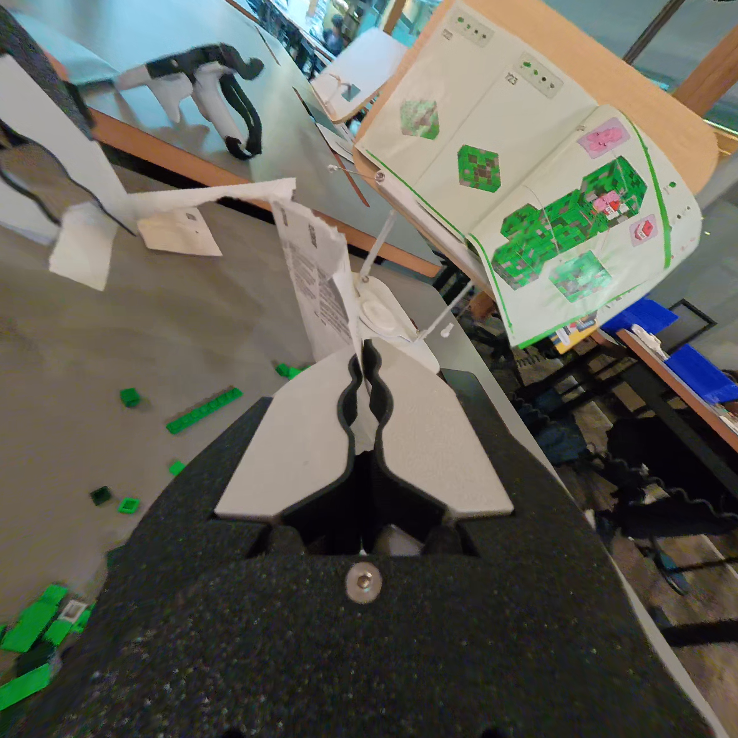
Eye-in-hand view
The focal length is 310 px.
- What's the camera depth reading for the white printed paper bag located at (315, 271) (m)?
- ~0.133m
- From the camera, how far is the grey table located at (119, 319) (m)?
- ~0.262m
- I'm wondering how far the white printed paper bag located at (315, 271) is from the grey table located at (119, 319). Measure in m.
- ~0.228m
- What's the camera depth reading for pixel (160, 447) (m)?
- ~0.219m
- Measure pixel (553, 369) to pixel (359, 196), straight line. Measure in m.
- ~3.182m
